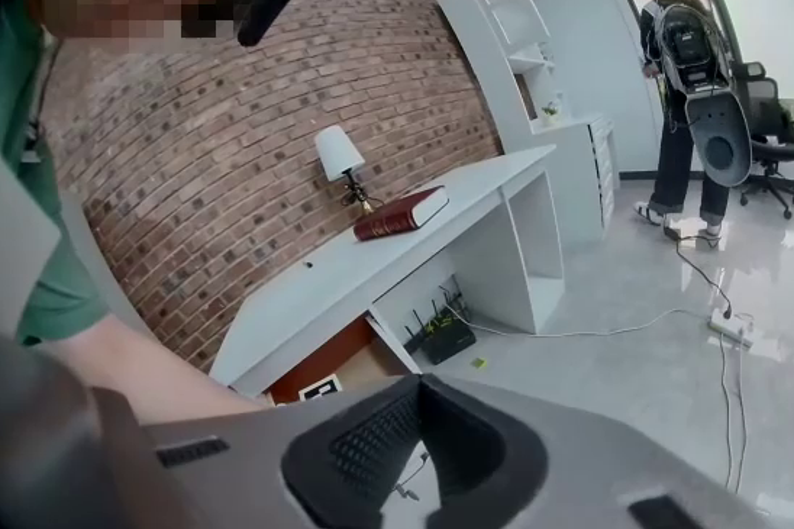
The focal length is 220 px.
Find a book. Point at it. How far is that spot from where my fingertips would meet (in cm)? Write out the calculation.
Where the fingertips would meet: at (407, 369), depth ≈ 10.7 cm
Book: at (402, 212), depth ≈ 44.7 cm
Forward = object depth - fingertip depth = 44.7 - 10.7 = 34.0 cm
Right of the fingertips ≈ -3.3 cm
Down from the fingertips ≈ -16.8 cm
Straight-line distance = sqrt(forward^2 + right^2 + down^2) = sqrt(34.0^2 + (-3.3)^2 + (-16.8)^2) = 38.1 cm
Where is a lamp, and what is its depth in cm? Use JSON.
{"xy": [336, 154], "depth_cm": 70.8}
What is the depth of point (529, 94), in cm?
148.0
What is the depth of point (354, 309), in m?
0.378
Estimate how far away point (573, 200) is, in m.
1.206
